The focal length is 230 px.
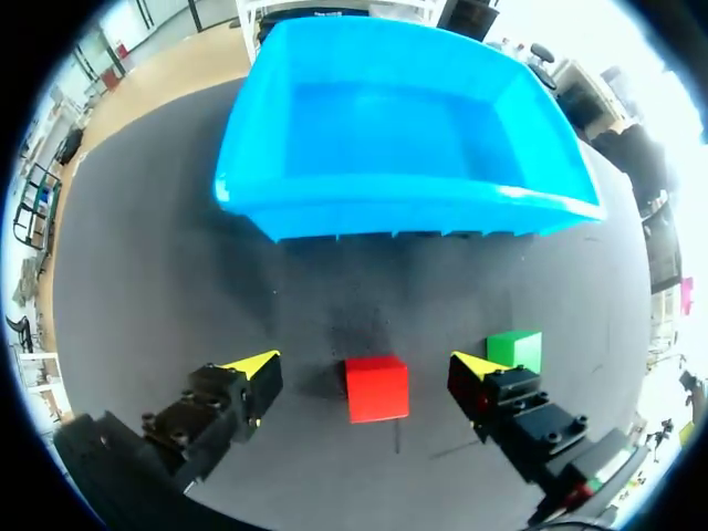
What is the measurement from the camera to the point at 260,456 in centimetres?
10.9

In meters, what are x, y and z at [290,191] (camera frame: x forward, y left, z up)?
(0.068, 0.024, 0.025)

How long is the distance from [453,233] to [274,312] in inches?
4.91

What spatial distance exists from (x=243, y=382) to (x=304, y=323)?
0.207ft

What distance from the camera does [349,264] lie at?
138 mm

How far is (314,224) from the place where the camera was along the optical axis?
111 millimetres

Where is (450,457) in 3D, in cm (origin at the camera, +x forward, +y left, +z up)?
(12.4, -6.5, -14.0)

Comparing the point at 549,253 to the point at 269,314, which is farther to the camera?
the point at 549,253

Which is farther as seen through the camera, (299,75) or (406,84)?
(406,84)

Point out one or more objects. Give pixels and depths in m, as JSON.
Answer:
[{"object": "red cube", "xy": [376, 391], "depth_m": 0.104}, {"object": "box", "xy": [398, 211], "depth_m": 0.101}]

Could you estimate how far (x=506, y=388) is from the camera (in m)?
0.06

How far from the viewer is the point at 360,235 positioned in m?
0.14

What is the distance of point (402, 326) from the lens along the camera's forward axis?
0.14 meters

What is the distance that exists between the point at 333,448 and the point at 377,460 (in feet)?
0.10

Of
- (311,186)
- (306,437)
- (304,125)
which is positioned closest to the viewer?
(311,186)

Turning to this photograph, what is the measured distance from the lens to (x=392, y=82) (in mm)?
157

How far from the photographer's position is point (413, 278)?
0.14m

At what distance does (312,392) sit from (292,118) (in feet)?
0.62
